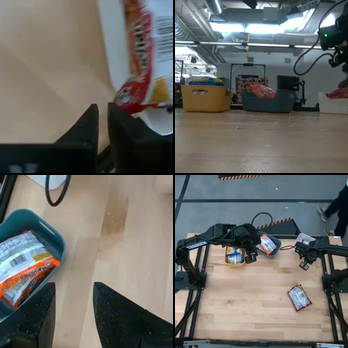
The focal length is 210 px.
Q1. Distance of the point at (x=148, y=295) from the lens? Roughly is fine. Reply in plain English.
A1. About 17 inches.

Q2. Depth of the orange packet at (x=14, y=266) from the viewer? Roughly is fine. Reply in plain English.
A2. I'd say 14 inches.

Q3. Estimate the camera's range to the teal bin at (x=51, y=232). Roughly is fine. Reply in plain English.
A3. I'd say 16 inches.

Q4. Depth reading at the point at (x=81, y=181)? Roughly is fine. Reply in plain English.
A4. It's about 20 inches away.

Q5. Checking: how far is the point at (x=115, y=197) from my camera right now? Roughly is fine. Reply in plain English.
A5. Around 19 inches.

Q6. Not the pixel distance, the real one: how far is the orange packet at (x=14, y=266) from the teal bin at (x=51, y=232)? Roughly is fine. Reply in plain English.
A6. ~4 inches

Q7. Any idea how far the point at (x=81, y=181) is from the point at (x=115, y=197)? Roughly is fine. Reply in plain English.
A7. Estimated: 4 inches.

